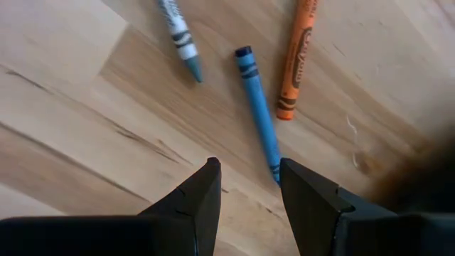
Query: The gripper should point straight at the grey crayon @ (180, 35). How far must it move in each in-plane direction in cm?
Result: left: 3.4, up: 5.8
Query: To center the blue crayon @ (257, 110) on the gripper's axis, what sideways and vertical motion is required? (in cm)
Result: right: 0.3, up: 2.1
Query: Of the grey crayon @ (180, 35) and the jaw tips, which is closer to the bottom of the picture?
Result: the jaw tips
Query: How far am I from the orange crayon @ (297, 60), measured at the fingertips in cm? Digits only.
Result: 5.5
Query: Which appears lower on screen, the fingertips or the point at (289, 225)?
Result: the point at (289, 225)
